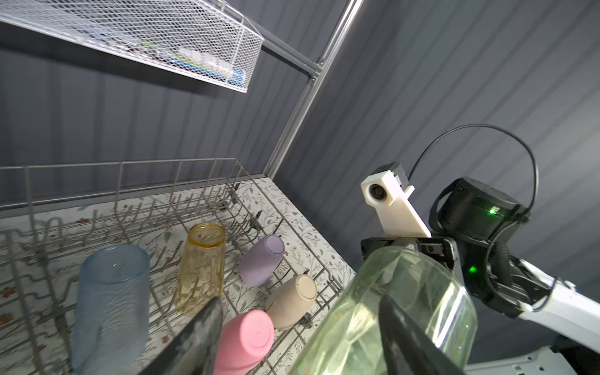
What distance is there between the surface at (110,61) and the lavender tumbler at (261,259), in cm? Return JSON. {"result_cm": 44.5}
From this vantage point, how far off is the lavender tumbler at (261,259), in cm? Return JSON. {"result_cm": 44.9}
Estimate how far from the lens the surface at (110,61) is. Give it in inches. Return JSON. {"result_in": 14.7}
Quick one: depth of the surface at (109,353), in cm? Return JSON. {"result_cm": 26.4}
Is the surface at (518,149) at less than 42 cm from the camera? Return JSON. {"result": false}
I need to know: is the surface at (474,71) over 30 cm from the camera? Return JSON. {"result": true}
